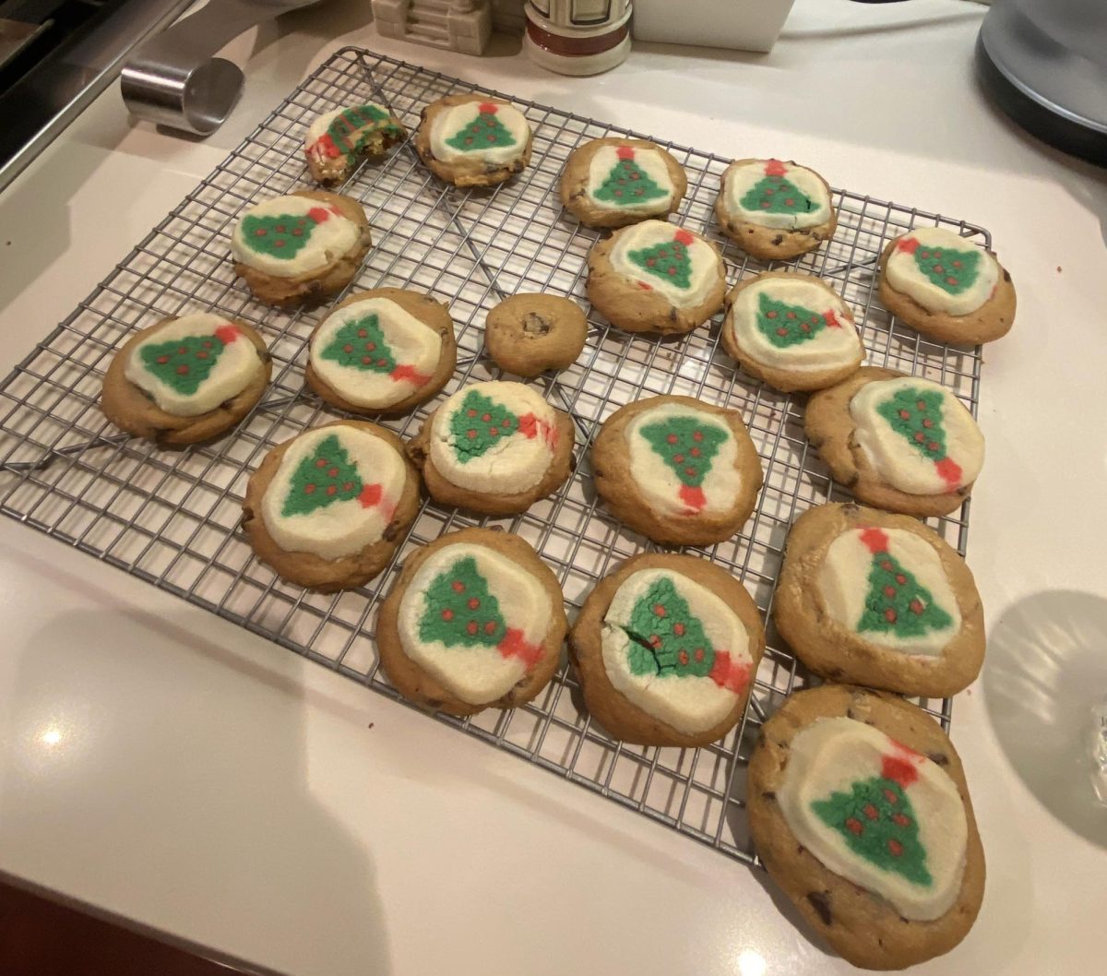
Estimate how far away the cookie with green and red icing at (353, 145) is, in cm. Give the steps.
Edge pixels: (312, 178), (398, 120)
Actual size ~ 5.5 cm
Size in the image = sqrt((398 - 312)**2 + (178 - 120)**2) = 104 px
Focal length ~ 880 px
Distance = focal length * actual size / size in the image = 880 * 5.5 / 104 = 46.5 cm
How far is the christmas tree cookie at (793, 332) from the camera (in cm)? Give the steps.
Edge pixels: (721, 339), (861, 339)
Actual size ~ 6.4 cm
Size in the image = 861 - 721 = 140 px
Distance = focal length * actual size / size in the image = 880 * 6.4 / 140 = 40.2 cm
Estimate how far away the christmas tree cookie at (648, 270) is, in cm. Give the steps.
Edge pixels: (586, 283), (726, 283)
Actual size ~ 6.7 cm
Size in the image = 726 - 586 = 140 px
Distance = focal length * actual size / size in the image = 880 * 6.7 / 140 = 42.1 cm
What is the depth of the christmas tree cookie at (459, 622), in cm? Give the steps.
Edge pixels: (376, 623), (566, 623)
Actual size ~ 7.2 cm
Size in the image = 566 - 376 = 190 px
Distance = focal length * actual size / size in the image = 880 * 7.2 / 190 = 33.3 cm
